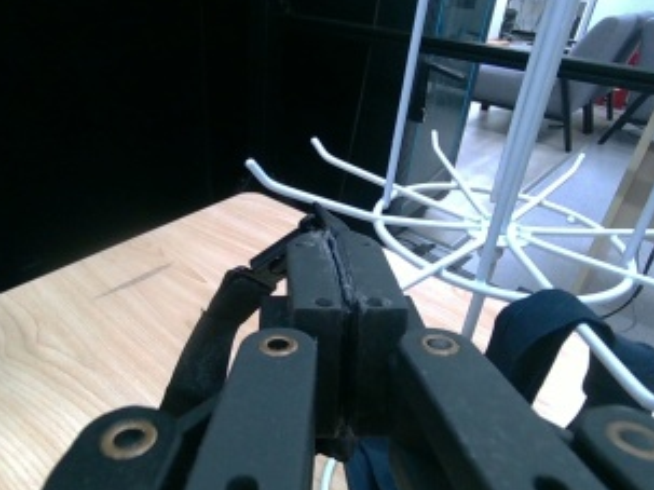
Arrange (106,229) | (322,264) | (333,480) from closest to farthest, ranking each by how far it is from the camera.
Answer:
1. (322,264)
2. (333,480)
3. (106,229)

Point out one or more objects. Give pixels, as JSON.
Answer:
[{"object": "thin strap", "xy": [208, 322]}, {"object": "rack", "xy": [503, 221]}]

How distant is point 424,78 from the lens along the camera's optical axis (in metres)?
1.43

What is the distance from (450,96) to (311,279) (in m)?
1.74

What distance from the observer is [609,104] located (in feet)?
11.83

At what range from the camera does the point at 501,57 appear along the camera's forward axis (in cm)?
102.1

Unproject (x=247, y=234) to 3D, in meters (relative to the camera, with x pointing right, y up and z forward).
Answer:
(-0.099, 0.013, 0.570)

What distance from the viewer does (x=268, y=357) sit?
6.7 centimetres

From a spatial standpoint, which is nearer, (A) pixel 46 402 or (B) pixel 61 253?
(A) pixel 46 402

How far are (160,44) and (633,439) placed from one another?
1305 mm

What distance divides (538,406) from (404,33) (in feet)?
3.38

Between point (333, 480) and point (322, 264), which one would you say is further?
point (333, 480)

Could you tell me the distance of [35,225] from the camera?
3.481 ft

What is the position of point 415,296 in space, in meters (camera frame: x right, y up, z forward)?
(0.090, -0.053, 0.493)

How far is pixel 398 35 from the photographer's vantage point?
3.867 feet

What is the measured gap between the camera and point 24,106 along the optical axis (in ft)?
3.09

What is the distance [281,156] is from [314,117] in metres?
0.20

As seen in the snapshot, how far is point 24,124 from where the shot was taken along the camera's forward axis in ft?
3.14
